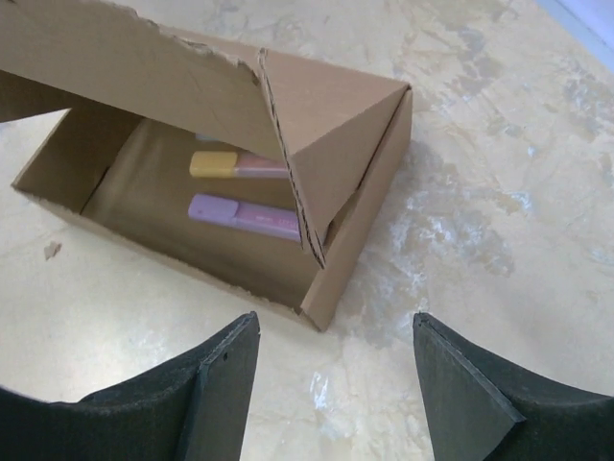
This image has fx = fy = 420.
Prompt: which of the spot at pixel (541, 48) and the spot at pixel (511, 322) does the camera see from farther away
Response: spot at pixel (541, 48)

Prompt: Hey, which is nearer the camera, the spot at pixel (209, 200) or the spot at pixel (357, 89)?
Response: spot at pixel (357, 89)

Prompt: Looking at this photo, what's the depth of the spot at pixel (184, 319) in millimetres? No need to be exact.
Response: 331

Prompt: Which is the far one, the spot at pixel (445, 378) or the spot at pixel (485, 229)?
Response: spot at pixel (485, 229)

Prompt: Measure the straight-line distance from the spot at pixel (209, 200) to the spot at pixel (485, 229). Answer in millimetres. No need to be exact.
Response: 225

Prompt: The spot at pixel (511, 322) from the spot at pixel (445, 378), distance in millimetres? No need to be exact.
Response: 212

